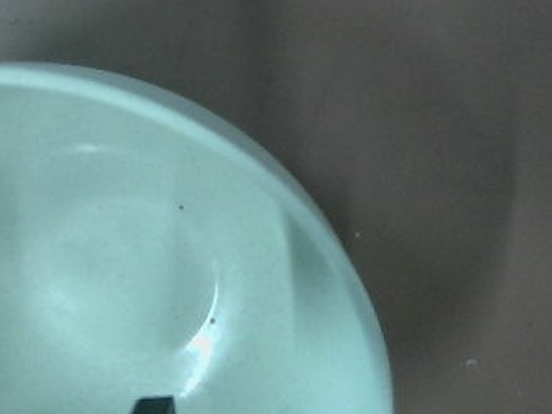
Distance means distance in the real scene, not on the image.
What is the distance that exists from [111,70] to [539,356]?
0.432ft

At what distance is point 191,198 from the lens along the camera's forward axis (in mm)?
181

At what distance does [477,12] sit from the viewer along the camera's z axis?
16.4 centimetres

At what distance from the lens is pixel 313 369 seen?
0.554ft

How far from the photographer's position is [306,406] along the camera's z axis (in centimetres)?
17.2

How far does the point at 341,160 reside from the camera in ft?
0.594

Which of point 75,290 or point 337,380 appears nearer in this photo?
point 337,380

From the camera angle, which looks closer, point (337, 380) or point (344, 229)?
point (337, 380)

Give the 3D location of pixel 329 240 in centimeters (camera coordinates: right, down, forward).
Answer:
(1.0, 0.6, 13.4)

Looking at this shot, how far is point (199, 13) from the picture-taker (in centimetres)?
16.9

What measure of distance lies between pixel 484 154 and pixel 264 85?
0.181 ft

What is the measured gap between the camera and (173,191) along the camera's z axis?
0.182m

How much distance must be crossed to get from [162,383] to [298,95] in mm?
85

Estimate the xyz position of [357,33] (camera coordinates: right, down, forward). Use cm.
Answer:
(1.8, -3.9, 16.8)

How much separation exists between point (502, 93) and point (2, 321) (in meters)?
0.138

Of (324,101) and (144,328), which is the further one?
(144,328)

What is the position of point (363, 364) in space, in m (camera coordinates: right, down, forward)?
(0.017, 0.029, 0.144)

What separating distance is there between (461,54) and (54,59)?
0.094 m

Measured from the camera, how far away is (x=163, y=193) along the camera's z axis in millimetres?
182

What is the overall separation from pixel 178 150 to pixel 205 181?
0.010 metres

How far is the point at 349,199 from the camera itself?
0.185 metres
